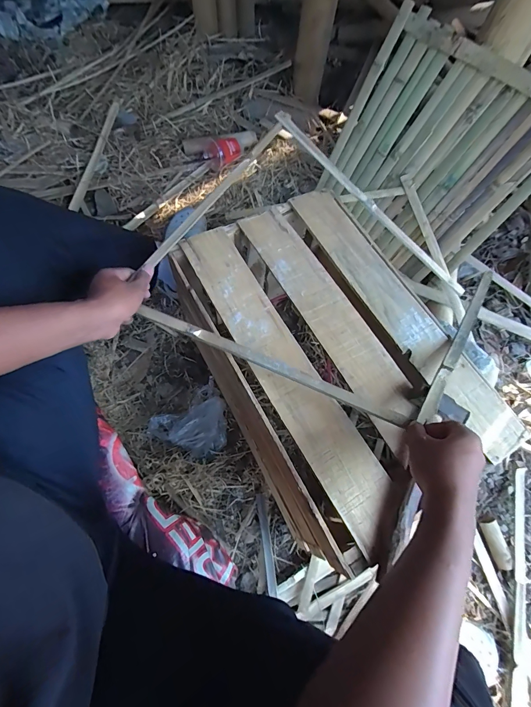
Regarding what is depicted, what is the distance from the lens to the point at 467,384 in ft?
1.801

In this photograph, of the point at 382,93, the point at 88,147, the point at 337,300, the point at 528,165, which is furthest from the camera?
the point at 88,147

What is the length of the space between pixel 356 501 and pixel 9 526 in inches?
15.20

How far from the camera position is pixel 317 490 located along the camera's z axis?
791mm

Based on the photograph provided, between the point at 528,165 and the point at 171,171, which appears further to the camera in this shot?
the point at 171,171

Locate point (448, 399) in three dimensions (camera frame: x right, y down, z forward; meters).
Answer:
(0.274, 0.069, 0.498)

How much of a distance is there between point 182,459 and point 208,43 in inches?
53.84

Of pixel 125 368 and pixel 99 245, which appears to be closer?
pixel 99 245

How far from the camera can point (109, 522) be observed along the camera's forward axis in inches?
17.62

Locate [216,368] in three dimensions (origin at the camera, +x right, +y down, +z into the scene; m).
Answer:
(-0.130, 0.039, 0.876)

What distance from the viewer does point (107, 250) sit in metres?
0.609

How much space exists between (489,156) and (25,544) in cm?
104.9

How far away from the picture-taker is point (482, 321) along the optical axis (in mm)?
947

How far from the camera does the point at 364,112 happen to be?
86.3 cm

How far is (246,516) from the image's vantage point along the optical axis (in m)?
0.759

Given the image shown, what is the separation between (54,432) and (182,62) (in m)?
1.302

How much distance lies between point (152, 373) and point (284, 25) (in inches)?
59.71

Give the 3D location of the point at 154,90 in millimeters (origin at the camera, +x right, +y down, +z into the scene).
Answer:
(-381, -901, 1140)

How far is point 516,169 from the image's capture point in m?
0.730

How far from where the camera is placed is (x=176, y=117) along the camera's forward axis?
43.59 inches

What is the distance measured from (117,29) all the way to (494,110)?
4.558 ft

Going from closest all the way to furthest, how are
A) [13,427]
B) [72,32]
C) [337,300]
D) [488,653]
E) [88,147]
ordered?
[13,427], [337,300], [488,653], [88,147], [72,32]
